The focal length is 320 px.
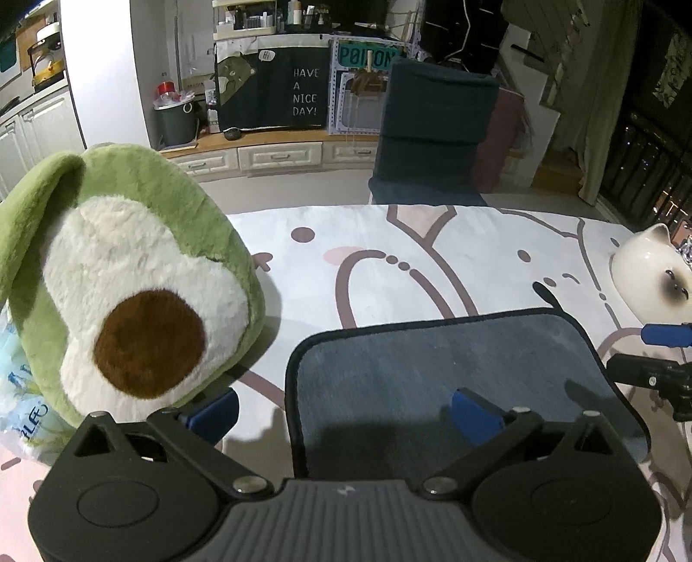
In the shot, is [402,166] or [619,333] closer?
[619,333]

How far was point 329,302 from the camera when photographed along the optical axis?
278mm

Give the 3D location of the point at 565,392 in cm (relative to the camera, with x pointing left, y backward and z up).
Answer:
(-19.4, -22.9, -6.7)

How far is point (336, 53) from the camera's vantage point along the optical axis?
1252 mm

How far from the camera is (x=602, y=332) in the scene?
288 mm

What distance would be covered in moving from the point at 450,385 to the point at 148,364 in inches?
8.11

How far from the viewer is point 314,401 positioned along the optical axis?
21.4cm

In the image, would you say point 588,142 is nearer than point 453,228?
No

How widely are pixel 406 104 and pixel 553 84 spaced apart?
1.616 metres

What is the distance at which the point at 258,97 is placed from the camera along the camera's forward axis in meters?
1.435

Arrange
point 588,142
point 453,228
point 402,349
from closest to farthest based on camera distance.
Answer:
point 402,349 < point 453,228 < point 588,142

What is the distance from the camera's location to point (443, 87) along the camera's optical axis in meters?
0.750

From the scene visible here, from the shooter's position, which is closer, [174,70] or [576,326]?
[576,326]

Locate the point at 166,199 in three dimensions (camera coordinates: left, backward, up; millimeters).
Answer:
(104, -160, 68)

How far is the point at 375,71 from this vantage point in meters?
1.339

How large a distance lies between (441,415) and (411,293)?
0.394 ft

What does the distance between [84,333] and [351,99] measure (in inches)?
70.61

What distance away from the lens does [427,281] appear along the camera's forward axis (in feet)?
0.994

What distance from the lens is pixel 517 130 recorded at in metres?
1.682

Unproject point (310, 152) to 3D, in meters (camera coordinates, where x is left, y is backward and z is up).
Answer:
(0.195, -1.700, 0.944)

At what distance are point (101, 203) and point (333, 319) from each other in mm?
195

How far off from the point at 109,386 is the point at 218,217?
12.4 centimetres

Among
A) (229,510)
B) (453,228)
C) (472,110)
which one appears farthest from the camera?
(472,110)
